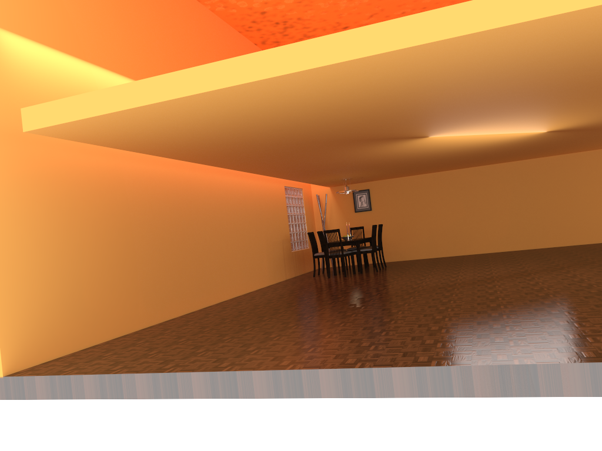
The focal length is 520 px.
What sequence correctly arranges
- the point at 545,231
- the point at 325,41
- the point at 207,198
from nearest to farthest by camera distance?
1. the point at 325,41
2. the point at 207,198
3. the point at 545,231

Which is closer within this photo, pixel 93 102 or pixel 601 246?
pixel 93 102

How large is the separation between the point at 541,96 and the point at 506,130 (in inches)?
66.7

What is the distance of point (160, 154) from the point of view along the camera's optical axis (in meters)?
5.12

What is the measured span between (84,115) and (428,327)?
282cm

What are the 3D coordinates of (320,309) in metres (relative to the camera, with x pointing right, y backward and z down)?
(0.19, -5.32, 0.85)

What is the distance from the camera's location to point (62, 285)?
4387 millimetres

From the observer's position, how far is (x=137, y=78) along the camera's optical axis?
5.73 meters

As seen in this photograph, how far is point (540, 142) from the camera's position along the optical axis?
7.55m

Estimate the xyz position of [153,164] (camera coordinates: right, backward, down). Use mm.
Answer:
(-1651, -5846, -682)

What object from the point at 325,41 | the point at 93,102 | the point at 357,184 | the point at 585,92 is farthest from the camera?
the point at 357,184

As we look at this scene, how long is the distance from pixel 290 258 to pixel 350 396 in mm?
6725

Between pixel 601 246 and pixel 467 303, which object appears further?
pixel 601 246

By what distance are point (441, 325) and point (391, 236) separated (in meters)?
7.05

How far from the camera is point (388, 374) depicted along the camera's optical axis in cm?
286

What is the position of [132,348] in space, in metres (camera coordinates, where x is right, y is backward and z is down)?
(-1.39, -4.31, 1.02)

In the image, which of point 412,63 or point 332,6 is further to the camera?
point 332,6

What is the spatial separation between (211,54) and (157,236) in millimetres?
3134

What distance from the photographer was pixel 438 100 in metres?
4.14

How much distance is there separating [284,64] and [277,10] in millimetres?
5417

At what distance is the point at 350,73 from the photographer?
10.3 ft

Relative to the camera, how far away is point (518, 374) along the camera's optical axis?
265cm

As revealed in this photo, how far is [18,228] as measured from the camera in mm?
4036
